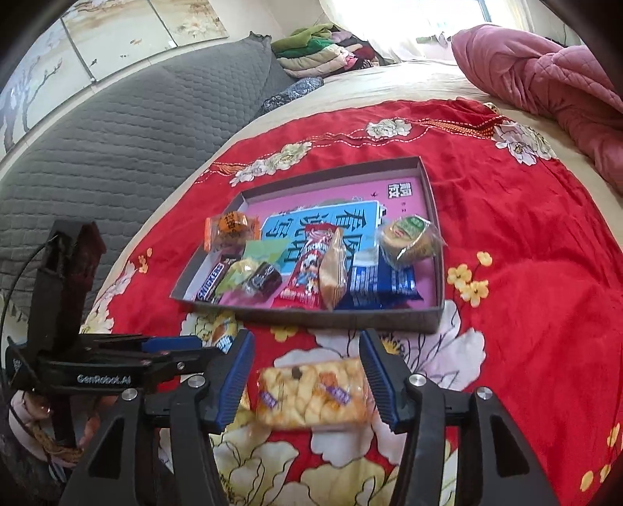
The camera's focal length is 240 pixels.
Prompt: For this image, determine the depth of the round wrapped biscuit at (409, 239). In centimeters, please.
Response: ~16.3 cm

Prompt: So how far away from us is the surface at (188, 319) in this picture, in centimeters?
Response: ~26.3 cm

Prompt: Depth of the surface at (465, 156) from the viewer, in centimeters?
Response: ~25.8 cm

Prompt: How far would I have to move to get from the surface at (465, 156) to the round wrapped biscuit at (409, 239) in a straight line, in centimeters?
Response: ~22.8 cm

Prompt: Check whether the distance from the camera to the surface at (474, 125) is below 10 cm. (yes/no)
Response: No

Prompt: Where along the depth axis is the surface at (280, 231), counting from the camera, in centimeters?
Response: ~31.5 cm

